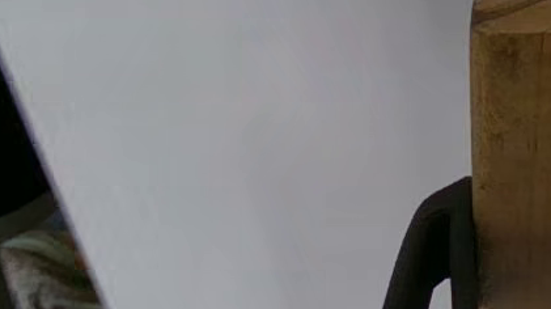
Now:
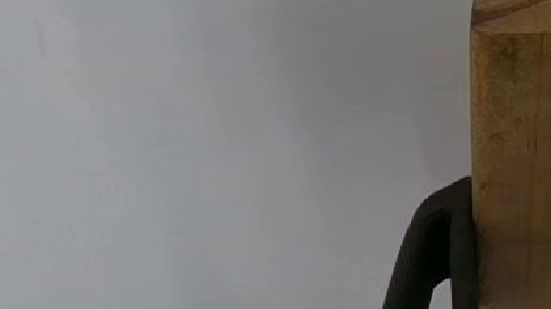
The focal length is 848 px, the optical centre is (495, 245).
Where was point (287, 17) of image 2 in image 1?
out of view
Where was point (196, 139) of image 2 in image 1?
out of view
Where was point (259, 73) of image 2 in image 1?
out of view
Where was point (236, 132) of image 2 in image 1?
out of view
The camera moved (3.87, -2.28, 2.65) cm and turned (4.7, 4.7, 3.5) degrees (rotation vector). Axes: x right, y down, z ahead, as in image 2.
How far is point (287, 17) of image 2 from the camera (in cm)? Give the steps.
Match in image 1: out of view, so can't triangulate
Depth by eye ≈ 17.5 cm
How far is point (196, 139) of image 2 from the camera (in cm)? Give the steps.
Match in image 1: out of view, so can't triangulate
Depth by eye ≈ 18.5 cm
